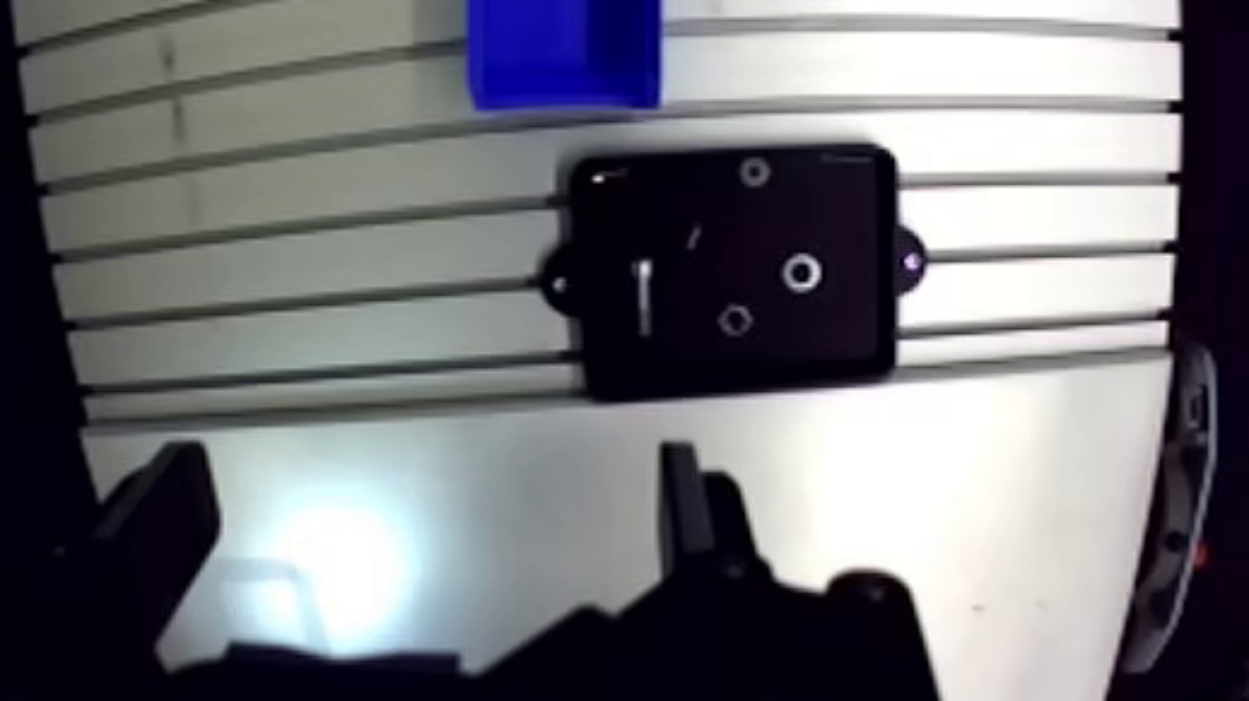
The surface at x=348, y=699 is 48.0 centimetres above the tabletop.
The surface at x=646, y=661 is 47.4 centimetres above the tabletop.
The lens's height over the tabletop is 56.0 centimetres.
